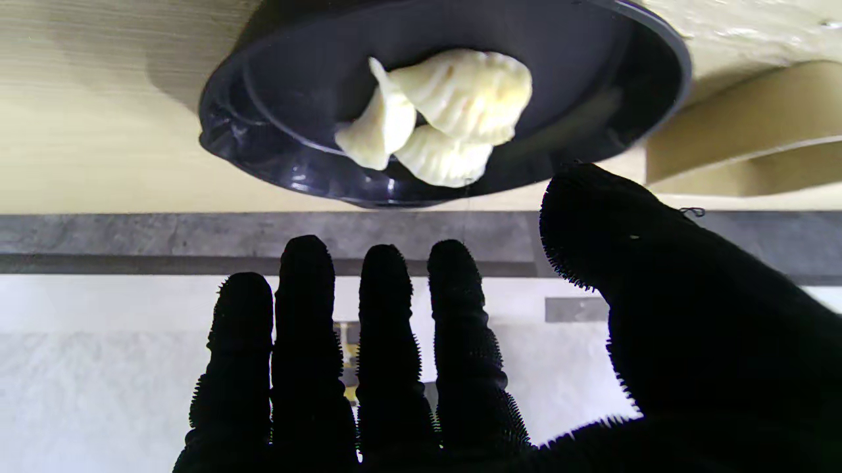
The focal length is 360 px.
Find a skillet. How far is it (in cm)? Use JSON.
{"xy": [296, 177], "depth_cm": 23.9}
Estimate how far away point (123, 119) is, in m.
0.21
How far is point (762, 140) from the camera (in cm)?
18.9
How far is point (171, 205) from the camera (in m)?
0.39
